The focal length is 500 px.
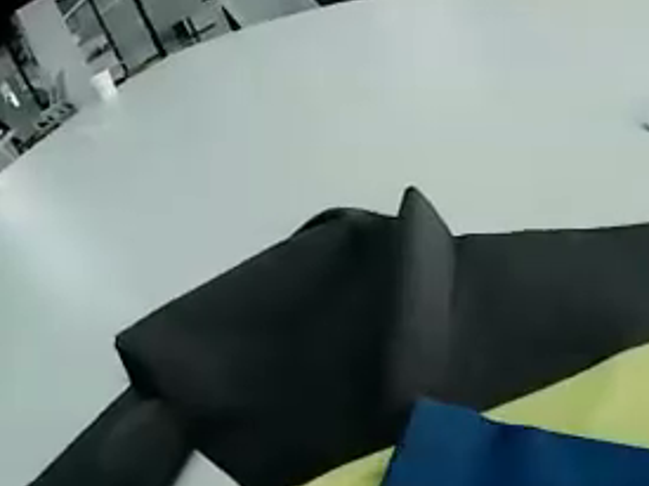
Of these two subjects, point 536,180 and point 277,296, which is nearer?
point 277,296

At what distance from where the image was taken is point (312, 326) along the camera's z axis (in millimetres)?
188

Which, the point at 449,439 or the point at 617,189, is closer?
the point at 449,439

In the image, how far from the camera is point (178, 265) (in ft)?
0.952

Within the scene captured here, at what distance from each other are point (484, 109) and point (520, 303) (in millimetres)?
197

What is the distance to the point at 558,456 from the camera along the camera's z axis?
11.5cm

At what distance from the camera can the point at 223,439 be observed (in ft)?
0.534

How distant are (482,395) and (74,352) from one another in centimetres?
22.9

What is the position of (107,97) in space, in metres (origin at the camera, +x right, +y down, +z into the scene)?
(-0.638, -0.451, 1.334)

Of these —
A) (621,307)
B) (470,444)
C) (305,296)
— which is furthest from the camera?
(305,296)

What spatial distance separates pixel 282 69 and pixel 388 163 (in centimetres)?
40.5

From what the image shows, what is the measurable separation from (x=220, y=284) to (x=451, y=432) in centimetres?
12.4

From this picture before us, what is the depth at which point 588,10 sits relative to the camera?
493 mm

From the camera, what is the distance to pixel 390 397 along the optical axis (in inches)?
5.86

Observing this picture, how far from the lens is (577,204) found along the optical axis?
0.208m

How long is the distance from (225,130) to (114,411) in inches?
13.49

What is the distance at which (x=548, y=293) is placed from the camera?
166 mm

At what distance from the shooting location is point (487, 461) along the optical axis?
0.121 metres

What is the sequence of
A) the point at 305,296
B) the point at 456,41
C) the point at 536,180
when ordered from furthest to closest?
the point at 456,41 → the point at 536,180 → the point at 305,296

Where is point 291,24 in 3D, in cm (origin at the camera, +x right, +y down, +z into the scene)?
(-7.8, -48.9, 102.9)

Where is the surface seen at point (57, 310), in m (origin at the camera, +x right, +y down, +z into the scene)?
(-0.190, 0.040, 0.314)

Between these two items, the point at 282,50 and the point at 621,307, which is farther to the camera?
the point at 282,50

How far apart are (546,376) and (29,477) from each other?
0.753 feet
